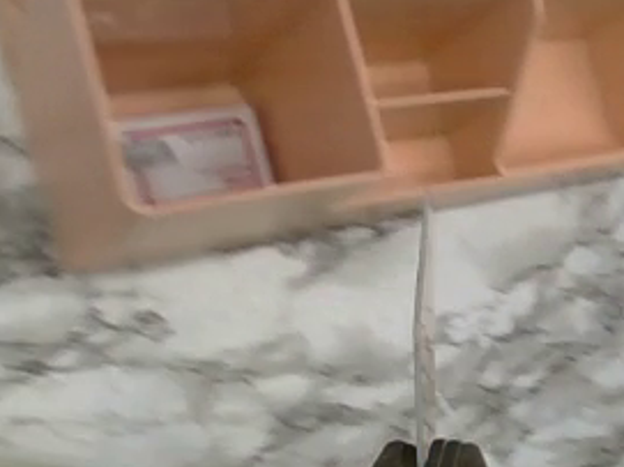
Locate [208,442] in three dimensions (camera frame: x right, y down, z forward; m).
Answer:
(-0.036, 0.075, 0.363)

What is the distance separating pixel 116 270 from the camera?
14.33 inches

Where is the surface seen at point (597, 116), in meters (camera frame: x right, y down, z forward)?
(0.129, -0.053, 0.441)

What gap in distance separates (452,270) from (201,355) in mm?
116

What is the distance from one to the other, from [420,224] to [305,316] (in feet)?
0.22

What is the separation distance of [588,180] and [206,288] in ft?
0.64

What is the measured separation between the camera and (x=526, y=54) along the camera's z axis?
0.36 m

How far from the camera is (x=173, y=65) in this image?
355 mm

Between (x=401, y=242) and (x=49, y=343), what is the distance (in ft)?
0.47

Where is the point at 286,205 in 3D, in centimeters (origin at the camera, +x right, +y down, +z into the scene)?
(-0.7, -0.8, 32.6)

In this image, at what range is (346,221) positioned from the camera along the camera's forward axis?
39.8cm

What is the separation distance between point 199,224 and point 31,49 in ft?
0.26

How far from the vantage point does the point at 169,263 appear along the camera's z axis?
372 millimetres

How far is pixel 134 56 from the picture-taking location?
1.121ft

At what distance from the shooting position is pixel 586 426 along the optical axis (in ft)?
1.42

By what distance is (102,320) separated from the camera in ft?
1.18

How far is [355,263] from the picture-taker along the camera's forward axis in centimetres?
40.3
